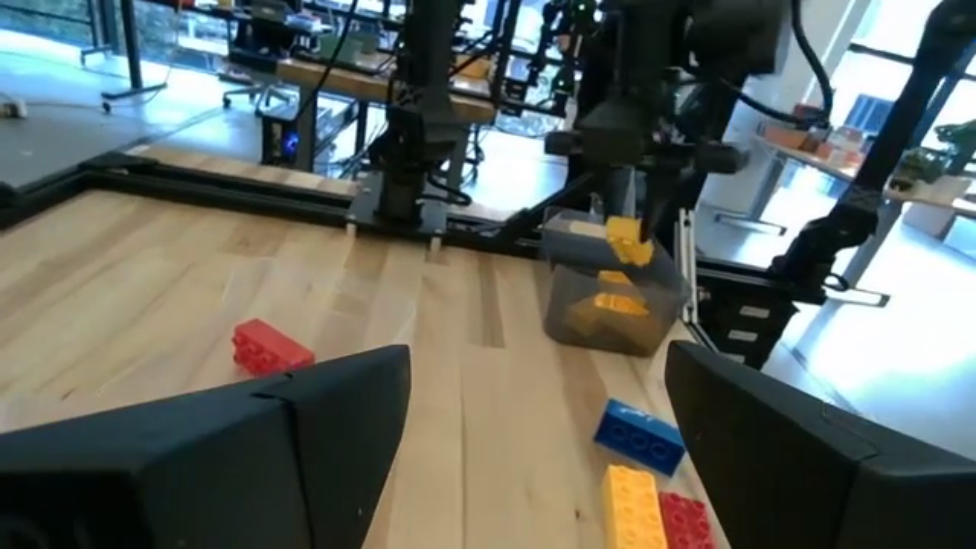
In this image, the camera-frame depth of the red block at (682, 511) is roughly 32 cm.
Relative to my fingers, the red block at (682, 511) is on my right.
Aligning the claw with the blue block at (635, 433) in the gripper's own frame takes 10 cm right and 18 cm down.
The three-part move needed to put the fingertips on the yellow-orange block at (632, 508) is 8 cm right, 19 cm down and 15 cm forward.
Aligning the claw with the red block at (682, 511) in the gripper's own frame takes 11 cm right and 20 cm down.
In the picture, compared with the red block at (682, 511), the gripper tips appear higher.
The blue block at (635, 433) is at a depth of 37 cm.
